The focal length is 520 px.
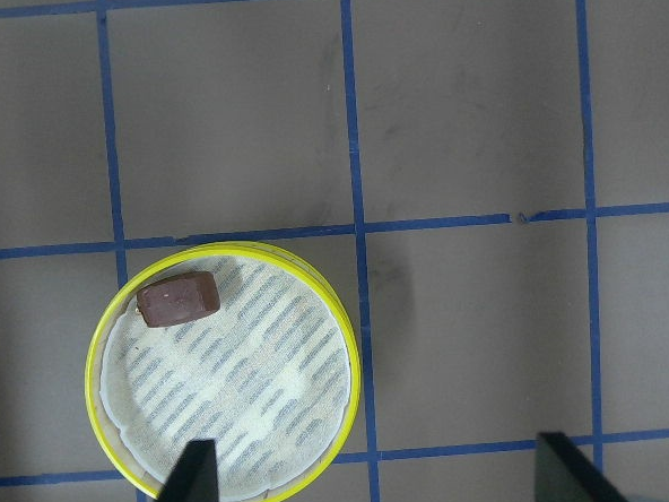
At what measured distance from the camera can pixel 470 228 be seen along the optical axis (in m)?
0.535

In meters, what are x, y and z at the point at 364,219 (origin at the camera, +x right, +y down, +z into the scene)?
(0.031, -0.032, 0.534)

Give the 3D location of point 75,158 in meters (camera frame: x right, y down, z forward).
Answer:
(-0.261, -0.093, 0.528)

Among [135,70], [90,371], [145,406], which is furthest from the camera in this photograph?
[135,70]

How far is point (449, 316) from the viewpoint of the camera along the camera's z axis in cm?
54.0

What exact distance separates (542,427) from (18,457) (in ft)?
1.809

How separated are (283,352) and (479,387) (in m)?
0.223

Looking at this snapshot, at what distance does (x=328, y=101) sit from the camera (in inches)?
20.72

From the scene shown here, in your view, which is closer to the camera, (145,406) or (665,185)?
(145,406)

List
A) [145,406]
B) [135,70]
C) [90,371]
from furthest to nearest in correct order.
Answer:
[135,70], [145,406], [90,371]

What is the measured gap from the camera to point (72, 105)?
0.524 m

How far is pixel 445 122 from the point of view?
1.734ft

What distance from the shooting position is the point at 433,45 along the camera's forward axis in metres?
0.524

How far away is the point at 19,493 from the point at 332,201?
450 millimetres

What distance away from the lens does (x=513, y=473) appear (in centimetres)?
55.1

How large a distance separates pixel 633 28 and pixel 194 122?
0.453 m

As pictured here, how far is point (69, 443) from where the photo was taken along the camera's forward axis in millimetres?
545

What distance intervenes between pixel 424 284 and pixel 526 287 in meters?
0.106

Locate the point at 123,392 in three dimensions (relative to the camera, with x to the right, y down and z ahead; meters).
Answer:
(-0.181, 0.122, 0.449)

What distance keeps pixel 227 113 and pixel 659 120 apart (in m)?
0.440

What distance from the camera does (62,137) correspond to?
52.6cm

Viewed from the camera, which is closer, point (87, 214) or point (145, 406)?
point (145, 406)
